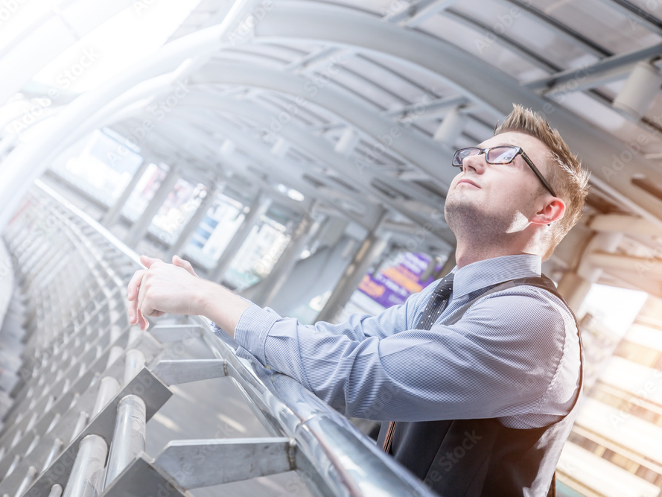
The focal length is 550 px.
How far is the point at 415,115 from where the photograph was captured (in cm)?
745

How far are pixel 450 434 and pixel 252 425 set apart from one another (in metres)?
2.34

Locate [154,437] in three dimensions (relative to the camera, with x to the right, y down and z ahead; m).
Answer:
(-0.74, 0.79, 2.34)

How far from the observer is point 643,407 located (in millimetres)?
7681

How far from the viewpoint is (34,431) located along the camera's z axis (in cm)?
208

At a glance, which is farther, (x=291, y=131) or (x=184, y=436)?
(x=291, y=131)

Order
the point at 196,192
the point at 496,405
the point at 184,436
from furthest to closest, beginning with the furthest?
the point at 196,192 → the point at 184,436 → the point at 496,405

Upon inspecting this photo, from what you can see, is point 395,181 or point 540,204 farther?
point 395,181

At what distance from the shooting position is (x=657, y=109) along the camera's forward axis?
4666mm

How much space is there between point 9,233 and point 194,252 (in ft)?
57.6

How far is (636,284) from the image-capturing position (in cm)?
862

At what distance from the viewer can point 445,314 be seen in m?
1.33

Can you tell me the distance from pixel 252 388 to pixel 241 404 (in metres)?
2.54

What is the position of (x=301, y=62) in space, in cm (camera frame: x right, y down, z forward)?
(-40, -258, 766)

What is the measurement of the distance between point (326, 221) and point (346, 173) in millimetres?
7957

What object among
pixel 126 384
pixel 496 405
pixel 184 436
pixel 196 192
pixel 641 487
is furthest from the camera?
pixel 196 192

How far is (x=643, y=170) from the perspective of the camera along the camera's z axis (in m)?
5.39

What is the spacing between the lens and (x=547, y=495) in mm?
1163

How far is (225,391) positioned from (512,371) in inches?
109

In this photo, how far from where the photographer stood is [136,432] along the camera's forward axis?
101 cm

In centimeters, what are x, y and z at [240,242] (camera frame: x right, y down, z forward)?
(-329, -22, 2011)

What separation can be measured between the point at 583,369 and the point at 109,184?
1137 inches

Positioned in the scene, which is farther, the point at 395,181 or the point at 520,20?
the point at 395,181
